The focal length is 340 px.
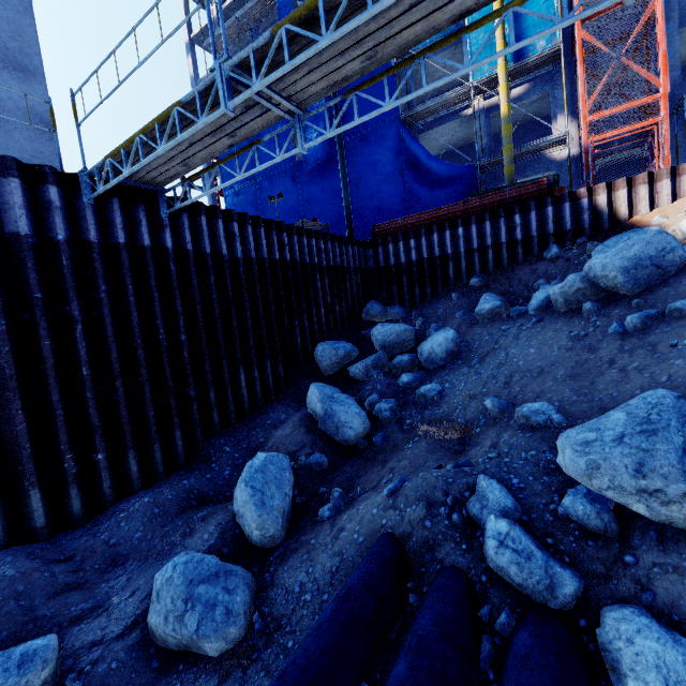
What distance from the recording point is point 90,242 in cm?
645

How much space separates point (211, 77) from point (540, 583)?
21.7 ft

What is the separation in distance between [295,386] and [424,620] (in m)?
7.94

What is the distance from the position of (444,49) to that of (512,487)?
25238mm

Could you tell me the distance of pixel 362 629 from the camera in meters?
3.17

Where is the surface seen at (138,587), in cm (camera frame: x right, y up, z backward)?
(-299, -359, -502)

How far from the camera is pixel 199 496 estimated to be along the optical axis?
22.7ft

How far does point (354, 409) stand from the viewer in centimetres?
780

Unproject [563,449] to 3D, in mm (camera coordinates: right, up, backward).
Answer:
(2261, -1095, -3521)

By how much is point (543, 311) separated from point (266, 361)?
7.89m

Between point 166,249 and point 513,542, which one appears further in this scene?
point 166,249

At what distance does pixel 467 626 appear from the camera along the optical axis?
121 inches

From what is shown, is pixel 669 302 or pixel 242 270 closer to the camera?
pixel 669 302

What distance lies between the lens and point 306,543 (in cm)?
535

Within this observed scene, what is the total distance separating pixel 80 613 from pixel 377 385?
7222mm

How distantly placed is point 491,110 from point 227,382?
20.8 metres

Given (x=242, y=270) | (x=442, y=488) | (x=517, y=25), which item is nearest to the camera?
(x=442, y=488)

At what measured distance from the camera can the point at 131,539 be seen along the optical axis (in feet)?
19.3

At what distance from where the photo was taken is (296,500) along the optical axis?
251 inches

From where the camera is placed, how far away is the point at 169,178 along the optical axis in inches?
277

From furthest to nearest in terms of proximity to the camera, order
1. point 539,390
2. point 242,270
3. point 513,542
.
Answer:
point 242,270 → point 539,390 → point 513,542

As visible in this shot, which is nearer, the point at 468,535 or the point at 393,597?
the point at 393,597

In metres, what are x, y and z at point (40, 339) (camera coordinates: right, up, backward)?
(-5.08, 0.06, -5.75)
